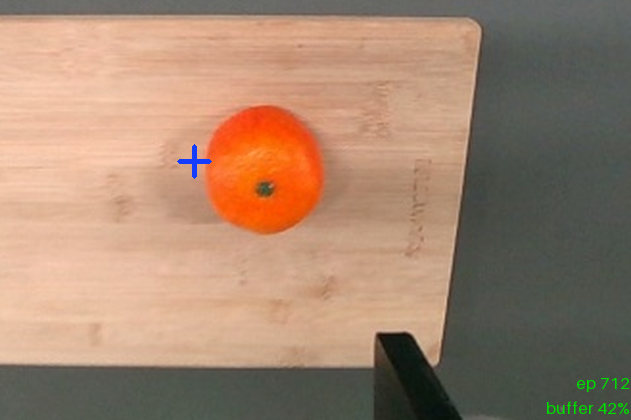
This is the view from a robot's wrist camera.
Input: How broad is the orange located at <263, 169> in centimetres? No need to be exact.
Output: About 7 cm.
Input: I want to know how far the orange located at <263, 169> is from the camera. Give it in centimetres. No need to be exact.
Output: About 40 cm.
